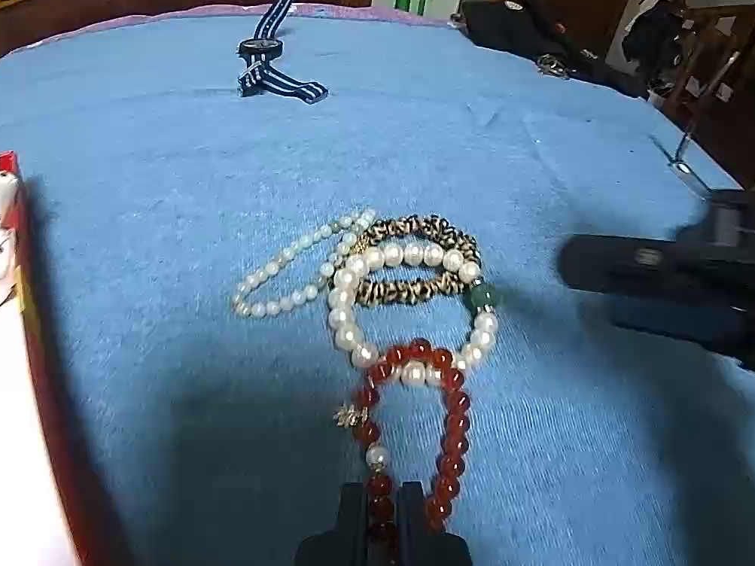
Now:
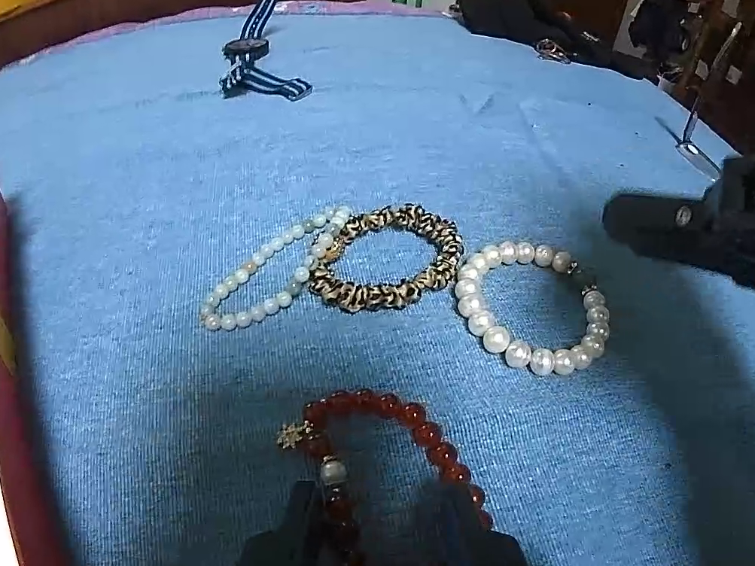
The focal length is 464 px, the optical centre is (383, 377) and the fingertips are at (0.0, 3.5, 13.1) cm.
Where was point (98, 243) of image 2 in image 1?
[125, 232]
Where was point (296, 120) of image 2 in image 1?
[313, 124]
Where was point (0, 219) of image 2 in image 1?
[22, 201]
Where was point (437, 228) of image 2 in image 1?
[458, 240]
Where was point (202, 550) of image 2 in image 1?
[245, 528]
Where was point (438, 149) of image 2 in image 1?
[448, 159]
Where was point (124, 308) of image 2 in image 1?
[156, 295]
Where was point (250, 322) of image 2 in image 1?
[279, 311]
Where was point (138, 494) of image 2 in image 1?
[177, 474]
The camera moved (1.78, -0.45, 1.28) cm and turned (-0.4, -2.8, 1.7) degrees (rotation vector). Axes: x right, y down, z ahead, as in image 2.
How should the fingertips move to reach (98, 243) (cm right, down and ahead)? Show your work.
Same point in image 1: (125, 232)
Lens distortion: too large to triangulate
Depth ≈ 18.0 cm
Right of the camera ≈ -13.2 cm
Down from the camera ≈ -6.3 cm
From the fingertips = (right, down, depth) − fingertips = (-13.2, -6.3, 18.0) − (0.0, 3.5, 13.1) = (-13.2, -9.8, 4.9) cm
Is that point where the fingertips would close? no
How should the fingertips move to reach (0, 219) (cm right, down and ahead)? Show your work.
Same point in image 1: (22, 201)
Lens distortion: too large to triangulate
Depth ≈ 16.6 cm
Right of the camera ≈ -19.6 cm
Down from the camera ≈ -8.1 cm
From the fingertips = (right, down, depth) − fingertips = (-19.6, -8.1, 16.6) − (0.0, 3.5, 13.1) = (-19.6, -11.6, 3.5) cm
Is that point where the fingertips would close? no
